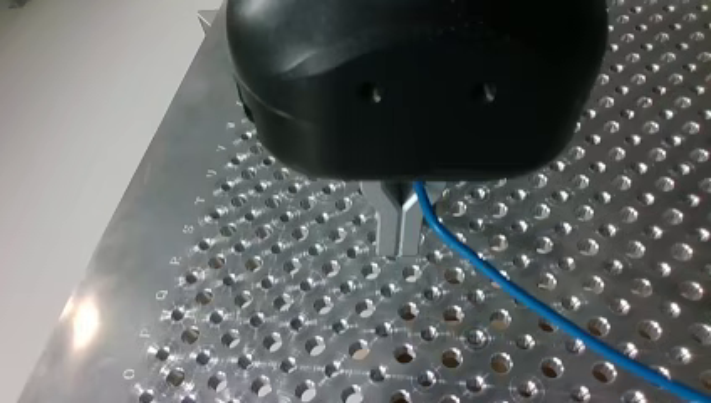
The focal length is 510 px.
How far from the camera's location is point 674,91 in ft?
0.950

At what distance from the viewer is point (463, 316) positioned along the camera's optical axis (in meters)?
0.227

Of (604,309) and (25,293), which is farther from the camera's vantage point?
(25,293)

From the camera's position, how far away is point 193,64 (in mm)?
365

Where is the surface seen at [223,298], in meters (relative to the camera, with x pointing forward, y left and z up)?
(0.249, 0.067, -0.039)

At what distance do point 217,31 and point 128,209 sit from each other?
169 mm

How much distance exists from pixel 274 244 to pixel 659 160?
203 mm

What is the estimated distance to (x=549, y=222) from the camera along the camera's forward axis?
0.821ft

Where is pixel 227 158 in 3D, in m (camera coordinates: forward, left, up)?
(0.305, 0.080, 0.035)

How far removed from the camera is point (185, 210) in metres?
0.286

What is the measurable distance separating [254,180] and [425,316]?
0.128 meters

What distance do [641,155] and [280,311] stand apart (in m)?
0.201

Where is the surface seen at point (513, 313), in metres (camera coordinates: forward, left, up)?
(0.225, -0.067, -0.042)

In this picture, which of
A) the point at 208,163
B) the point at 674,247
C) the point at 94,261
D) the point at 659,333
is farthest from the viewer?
the point at 208,163

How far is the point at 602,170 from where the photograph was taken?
0.264m

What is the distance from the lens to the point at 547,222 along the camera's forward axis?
25.0cm

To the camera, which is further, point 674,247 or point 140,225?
point 140,225

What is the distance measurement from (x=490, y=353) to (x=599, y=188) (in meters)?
0.106

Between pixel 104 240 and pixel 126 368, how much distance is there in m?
0.080

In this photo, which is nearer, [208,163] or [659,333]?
[659,333]

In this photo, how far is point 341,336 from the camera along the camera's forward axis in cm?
23.0

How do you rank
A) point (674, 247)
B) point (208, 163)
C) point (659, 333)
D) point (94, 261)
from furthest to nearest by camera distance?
point (208, 163)
point (94, 261)
point (674, 247)
point (659, 333)

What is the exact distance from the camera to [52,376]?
236mm
